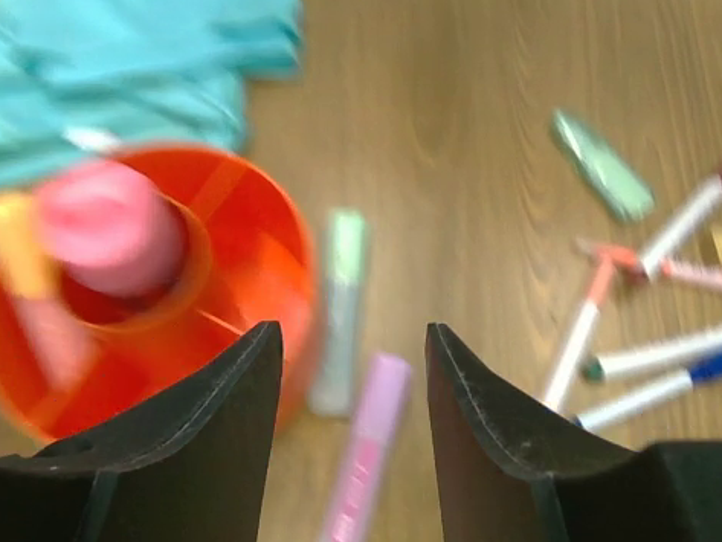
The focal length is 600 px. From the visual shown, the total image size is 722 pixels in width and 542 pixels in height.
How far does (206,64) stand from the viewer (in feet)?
1.301

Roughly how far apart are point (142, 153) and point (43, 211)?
0.098m

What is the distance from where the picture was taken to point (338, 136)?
40.0cm

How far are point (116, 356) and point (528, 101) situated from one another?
0.995 ft

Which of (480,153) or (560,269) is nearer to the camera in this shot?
(560,269)

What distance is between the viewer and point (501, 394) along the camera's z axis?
0.096 meters

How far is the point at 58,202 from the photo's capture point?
21.2cm

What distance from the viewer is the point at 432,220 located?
1.228 ft

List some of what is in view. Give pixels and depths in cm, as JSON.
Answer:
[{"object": "green highlighter", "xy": [341, 306], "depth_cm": 33.9}, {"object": "pink highlighter", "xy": [362, 489], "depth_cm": 30.4}]

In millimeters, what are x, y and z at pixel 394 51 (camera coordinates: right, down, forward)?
(24, -158, 425)

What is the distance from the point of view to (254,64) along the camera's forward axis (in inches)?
16.06

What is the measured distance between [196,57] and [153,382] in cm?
22.2

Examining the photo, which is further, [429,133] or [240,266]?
[429,133]

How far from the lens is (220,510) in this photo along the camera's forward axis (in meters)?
0.093

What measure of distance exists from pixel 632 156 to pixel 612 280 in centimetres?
9.1

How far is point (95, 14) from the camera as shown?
416 millimetres

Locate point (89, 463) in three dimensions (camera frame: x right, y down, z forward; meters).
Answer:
(-0.031, 0.022, 0.068)

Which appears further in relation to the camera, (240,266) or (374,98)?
(374,98)
